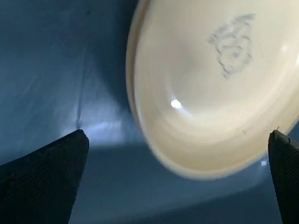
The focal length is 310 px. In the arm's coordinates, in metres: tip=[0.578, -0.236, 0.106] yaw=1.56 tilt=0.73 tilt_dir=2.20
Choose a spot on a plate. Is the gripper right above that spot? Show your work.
Plate: pixel (240, 40)
Spot straight below the gripper: (131, 97)
Error right in the picture: about 0.099 m
Error up in the picture: about 0.014 m
Picture right, in the arm's axes = (cos(yaw), sin(yaw)) = (cos(1.56), sin(1.56)) = (0.011, 1.000)
Picture up, in the arm's axes = (-sin(yaw), cos(yaw)) = (-1.000, 0.011)
Move = error right * picture right + error up * picture up = 0.099 * (0.011, 1.000) + 0.014 * (-1.000, 0.011) = (-0.013, 0.099) m
Target = tip + move = (0.578, -0.236) + (-0.013, 0.099) = (0.565, -0.137) m
Length of the move = sqrt((-0.013)^2 + 0.099^2) = 0.100 m
Lined up (within 0.02 m)? 0.100 >= 0.02, so no
